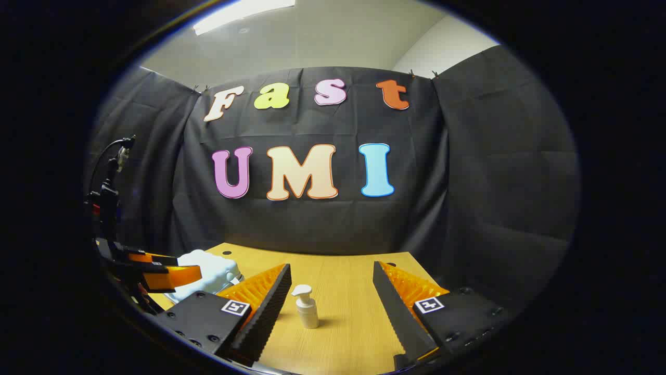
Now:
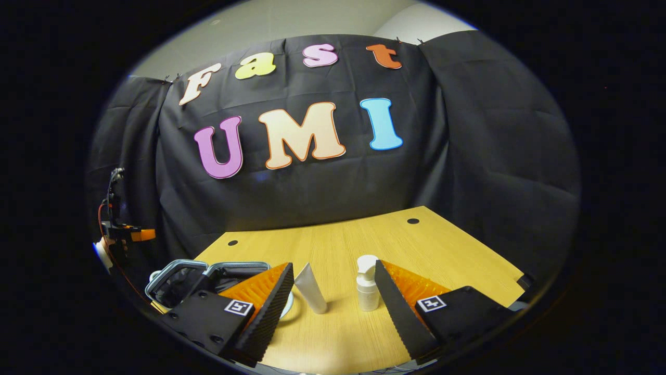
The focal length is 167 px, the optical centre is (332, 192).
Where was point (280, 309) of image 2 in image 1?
on the gripper
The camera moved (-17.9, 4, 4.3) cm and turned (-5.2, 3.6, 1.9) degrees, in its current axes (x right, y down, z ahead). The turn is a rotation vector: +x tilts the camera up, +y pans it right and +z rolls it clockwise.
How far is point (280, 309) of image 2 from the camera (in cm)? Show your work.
Match in image 1: it moves with the camera, so can't triangulate
Depth ≈ 8.8 cm
